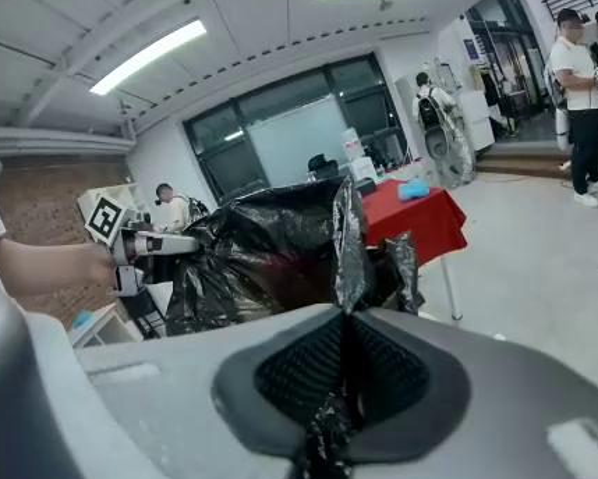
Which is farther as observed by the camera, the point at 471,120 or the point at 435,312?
the point at 471,120

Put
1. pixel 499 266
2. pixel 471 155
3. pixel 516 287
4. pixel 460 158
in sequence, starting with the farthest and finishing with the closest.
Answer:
pixel 471 155, pixel 460 158, pixel 499 266, pixel 516 287

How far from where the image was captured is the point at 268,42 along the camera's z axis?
2277 millimetres

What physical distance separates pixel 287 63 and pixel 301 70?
38.2cm

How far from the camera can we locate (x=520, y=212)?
4.303 ft

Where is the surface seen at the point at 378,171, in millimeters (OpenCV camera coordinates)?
(1352, -1159, 3332)

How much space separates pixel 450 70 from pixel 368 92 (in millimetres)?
1526

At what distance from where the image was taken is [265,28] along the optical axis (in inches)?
76.17

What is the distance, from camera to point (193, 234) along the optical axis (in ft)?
1.104

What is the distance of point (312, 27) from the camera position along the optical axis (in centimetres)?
212.4

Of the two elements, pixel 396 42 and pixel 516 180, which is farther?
pixel 396 42

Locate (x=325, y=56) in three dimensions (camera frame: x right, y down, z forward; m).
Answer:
(0.299, -2.949, 2.655)

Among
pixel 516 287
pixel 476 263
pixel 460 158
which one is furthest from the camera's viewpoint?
pixel 460 158

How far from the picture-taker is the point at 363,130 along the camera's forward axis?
3355 mm

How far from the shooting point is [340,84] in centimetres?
306.4

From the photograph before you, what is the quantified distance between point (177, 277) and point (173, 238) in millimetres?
65

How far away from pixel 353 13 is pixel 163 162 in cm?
380.1

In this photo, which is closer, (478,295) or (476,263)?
(478,295)

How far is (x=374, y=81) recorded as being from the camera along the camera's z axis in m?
3.024

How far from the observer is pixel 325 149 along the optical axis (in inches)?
136.59

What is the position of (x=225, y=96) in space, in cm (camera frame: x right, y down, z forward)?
(-133.6, -230.5, 305.3)

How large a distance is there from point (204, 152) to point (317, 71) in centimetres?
244.8

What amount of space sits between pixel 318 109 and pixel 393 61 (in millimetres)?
1620
